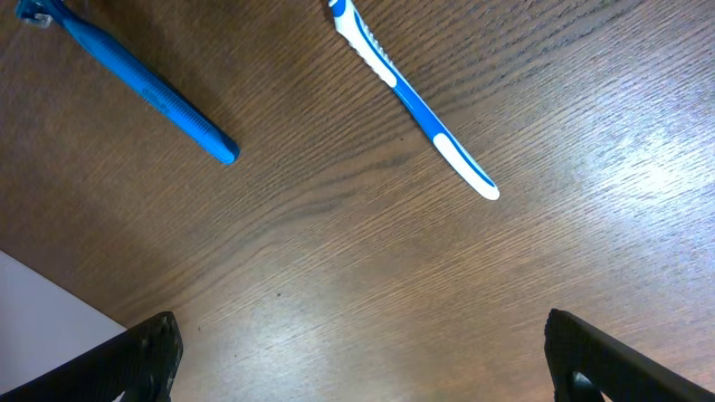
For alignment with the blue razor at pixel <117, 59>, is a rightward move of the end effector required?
nope
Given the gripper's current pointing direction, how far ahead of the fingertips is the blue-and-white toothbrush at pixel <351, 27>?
3.8 inches ahead.
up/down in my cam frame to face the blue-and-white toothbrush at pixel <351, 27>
Camera frame says up.
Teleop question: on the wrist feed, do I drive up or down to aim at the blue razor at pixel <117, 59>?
Up, in the image.
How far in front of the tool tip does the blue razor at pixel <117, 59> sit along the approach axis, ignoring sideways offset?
Still 4.1 inches.
